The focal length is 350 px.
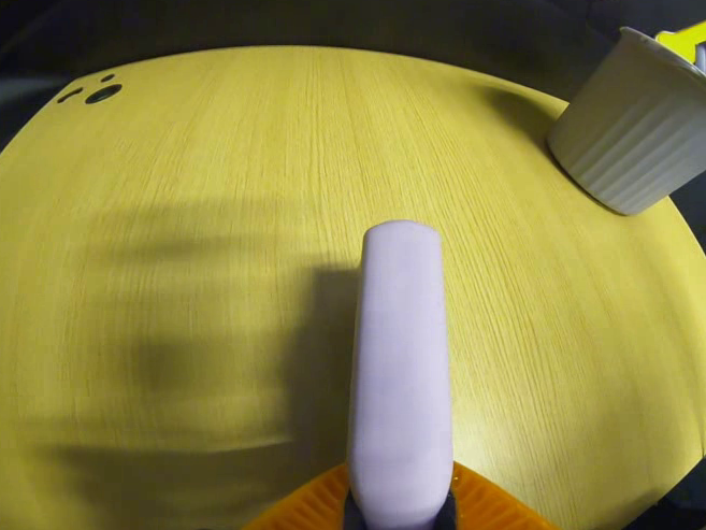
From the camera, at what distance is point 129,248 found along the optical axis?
17.4cm

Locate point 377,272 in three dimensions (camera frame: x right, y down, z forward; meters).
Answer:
(0.010, 0.003, 0.134)

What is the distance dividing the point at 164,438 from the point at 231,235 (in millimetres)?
126

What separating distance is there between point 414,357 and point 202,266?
0.416ft

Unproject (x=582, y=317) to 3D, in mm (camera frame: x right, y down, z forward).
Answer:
(160, 38, 198)

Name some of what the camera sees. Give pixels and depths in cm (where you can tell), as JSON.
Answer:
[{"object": "broom", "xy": [403, 367], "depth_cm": 11.0}, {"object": "bare yellow table", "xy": [160, 271], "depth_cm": 17.0}, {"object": "white ribbed bin", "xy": [642, 125]}]

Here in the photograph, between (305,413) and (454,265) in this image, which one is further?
(454,265)

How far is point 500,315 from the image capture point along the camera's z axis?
0.188 meters

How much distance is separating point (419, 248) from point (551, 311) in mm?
123

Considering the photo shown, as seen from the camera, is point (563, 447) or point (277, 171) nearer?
point (563, 447)

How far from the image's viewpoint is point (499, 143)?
0.284 m

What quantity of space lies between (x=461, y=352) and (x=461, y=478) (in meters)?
0.084

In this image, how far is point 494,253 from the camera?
21.2cm

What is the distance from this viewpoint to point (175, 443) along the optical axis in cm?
12.4

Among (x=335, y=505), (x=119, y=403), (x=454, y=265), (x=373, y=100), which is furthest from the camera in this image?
(x=373, y=100)

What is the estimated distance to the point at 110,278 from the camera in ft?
0.535

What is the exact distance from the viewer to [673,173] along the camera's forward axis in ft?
0.649

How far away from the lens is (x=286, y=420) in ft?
0.461
